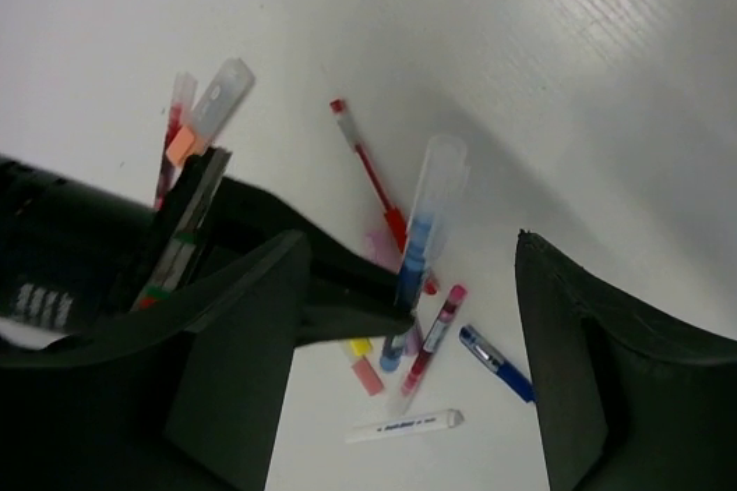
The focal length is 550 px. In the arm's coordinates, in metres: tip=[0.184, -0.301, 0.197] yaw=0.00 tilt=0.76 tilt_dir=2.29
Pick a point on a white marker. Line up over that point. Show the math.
White marker: at (406, 426)
Going straight down, the gripper lands at: (597, 118)
Offset right in the picture ≈ -0.128 m
Offset up in the picture ≈ -0.266 m
Picture right, in the arm's axes = (cos(yaw), sin(yaw)) = (cos(0.00), sin(0.00)) = (1.000, 0.000)
Picture up, in the arm's axes = (-sin(yaw), cos(yaw)) = (0.000, 1.000)
Move = offset right × picture right + offset up × picture up = -0.128 × (1.000, 0.000) + (-0.266) × (0.000, 1.000) = (-0.128, -0.266) m
Goal = tip + move = (0.184, -0.301) + (-0.128, -0.266) = (0.056, -0.567) m
Length of the move = √((-0.128)² + (-0.266)²) = 0.295 m
Lined up to begin with (within 0.02 m)? 0.295 ≥ 0.02, so no
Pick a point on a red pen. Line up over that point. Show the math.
Red pen: at (373, 170)
Going straight down, the gripper lands at: (597, 118)
Offset right in the picture ≈ -0.147 m
Offset up in the picture ≈ -0.051 m
Picture right, in the arm's axes = (cos(yaw), sin(yaw)) = (cos(0.00), sin(0.00)) = (1.000, 0.000)
Picture up, in the arm's axes = (-sin(yaw), cos(yaw)) = (0.000, 1.000)
Move = offset right × picture right + offset up × picture up = -0.147 × (1.000, 0.000) + (-0.051) × (0.000, 1.000) = (-0.147, -0.051) m
Goal = tip + move = (0.184, -0.301) + (-0.147, -0.051) = (0.037, -0.352) m
Length of the move = √((-0.147)² + (-0.051)²) = 0.156 m
Lined up to begin with (within 0.02 m)? 0.156 ≥ 0.02, so no
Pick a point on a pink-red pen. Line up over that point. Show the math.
Pink-red pen: at (437, 342)
Going straight down, the gripper lands at: (597, 118)
Offset right in the picture ≈ -0.098 m
Offset up in the picture ≈ -0.174 m
Picture right, in the arm's axes = (cos(yaw), sin(yaw)) = (cos(0.00), sin(0.00)) = (1.000, 0.000)
Picture up, in the arm's axes = (-sin(yaw), cos(yaw)) = (0.000, 1.000)
Move = offset right × picture right + offset up × picture up = -0.098 × (1.000, 0.000) + (-0.174) × (0.000, 1.000) = (-0.098, -0.174) m
Goal = tip + move = (0.184, -0.301) + (-0.098, -0.174) = (0.086, -0.475) m
Length of the move = √((-0.098)² + (-0.174)²) = 0.200 m
Lined up to begin with (within 0.02 m)? 0.200 ≥ 0.02, so no
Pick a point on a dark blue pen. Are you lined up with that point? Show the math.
Dark blue pen: at (497, 363)
Going straight down, the gripper lands at: (597, 118)
Offset right in the picture ≈ -0.052 m
Offset up in the picture ≈ -0.177 m
Picture right, in the arm's axes = (cos(yaw), sin(yaw)) = (cos(0.00), sin(0.00)) = (1.000, 0.000)
Picture up, in the arm's axes = (-sin(yaw), cos(yaw)) = (0.000, 1.000)
Move = offset right × picture right + offset up × picture up = -0.052 × (1.000, 0.000) + (-0.177) × (0.000, 1.000) = (-0.052, -0.177) m
Goal = tip + move = (0.184, -0.301) + (-0.052, -0.177) = (0.132, -0.478) m
Length of the move = √((-0.052)² + (-0.177)²) = 0.184 m
Lined up (within 0.02 m)? 0.184 ≥ 0.02, so no
